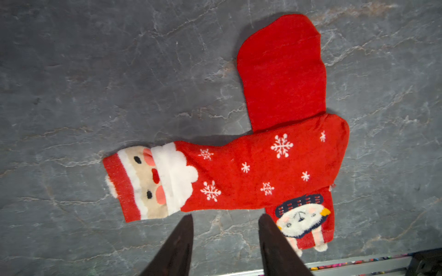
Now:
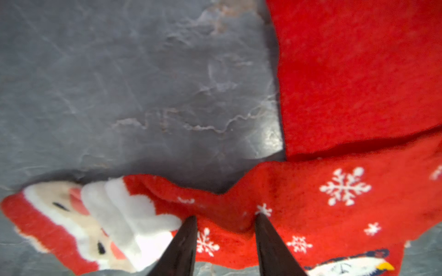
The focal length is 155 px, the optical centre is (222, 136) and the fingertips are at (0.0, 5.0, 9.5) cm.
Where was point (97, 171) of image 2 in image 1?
[162, 142]
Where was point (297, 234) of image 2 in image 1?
[264, 180]
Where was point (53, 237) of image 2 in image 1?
[122, 185]
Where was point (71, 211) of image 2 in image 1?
[142, 162]
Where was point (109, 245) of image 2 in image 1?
[155, 190]
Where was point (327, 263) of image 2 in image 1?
[289, 208]
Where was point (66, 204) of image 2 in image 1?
[141, 157]
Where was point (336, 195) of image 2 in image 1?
[279, 151]
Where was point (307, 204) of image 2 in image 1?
[266, 157]
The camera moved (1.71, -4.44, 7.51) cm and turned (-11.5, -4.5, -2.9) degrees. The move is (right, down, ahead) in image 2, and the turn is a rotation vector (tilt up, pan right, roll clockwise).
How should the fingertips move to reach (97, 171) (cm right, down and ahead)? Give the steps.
In image 1: (162, 142)
Lens distortion: small
Without the rotation = (162, 142) rotated by (11.5, 4.5, 2.9) degrees = (175, 108)
Parallax in x = 175 - 97 = 78 px
Pixels from centre = 175 - 222 = -47 px
Depth = (focal length · move right - pixels from centre · move ahead) / parallax = (155 · 1.71 - (-47) · 7.51) / 78 = (265.05 - (-352.97)) / 78 = 618.02 / 78 = 7.9 cm
Right of the camera = (x - centre x) · depth / focal length = (97 - 222) · 7.9 / 155 = -6.4 cm
Down from the camera = (y - centre y) · depth / focal length = (171 - 136) · 7.9 / 155 = 1.8 cm
Offset = (right, down, depth) - fingertips = (-6.4, 1.8, 7.9) - (0.0, 5.0, 9.5) = (-6.4, -3.2, -1.6) cm
Between the fingers? no
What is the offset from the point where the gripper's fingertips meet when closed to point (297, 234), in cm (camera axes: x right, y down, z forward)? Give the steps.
In image 1: (264, 180)
Lens distortion: small
Without the rotation = (264, 180) rotated by (11.5, 4.5, 2.9) degrees = (274, 151)
Parallax in y = 151 - 234 = -83 px
Pixels from centre = 151 - 136 = 15 px
Depth = (focal length · move down - pixels from centre · move ahead) / parallax = (155 · (-4.44) - 15 · 7.51) / (-83) = (-688.2 - 112.65) / (-83) = -800.85 / (-83) = 9.6 cm
Right of the camera ≈ 4.6 cm
Down from the camera ≈ 5.7 cm
Offset = (right, down, depth) - fingertips = (4.6, 5.7, 9.6) - (0.0, 5.0, 9.5) = (4.6, 0.7, 0.1) cm
Between the fingers? maybe
